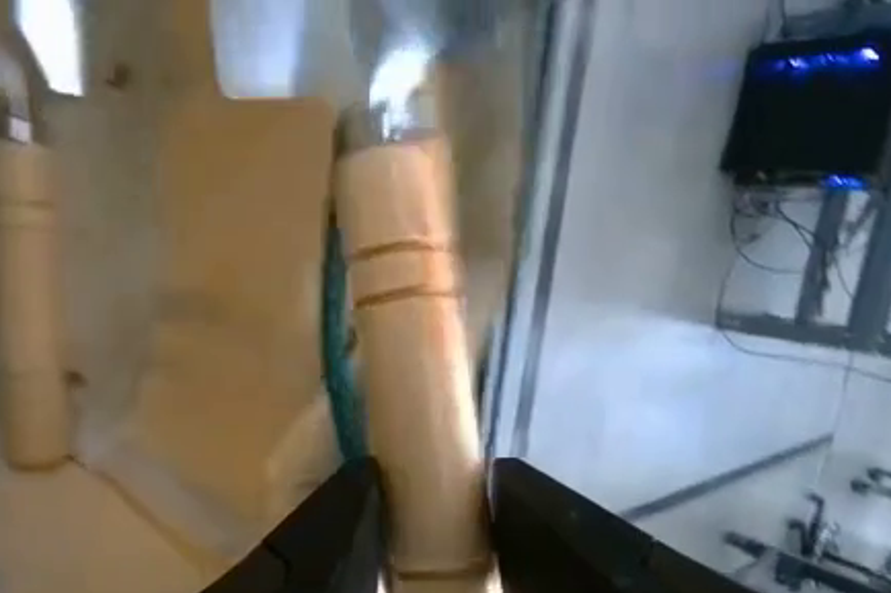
<question>Is the wooden tool handle located at (413, 388) positioned less than 1.5 inches from the arm's fingertips?
1. No 2. Yes</question>
<answer>2</answer>
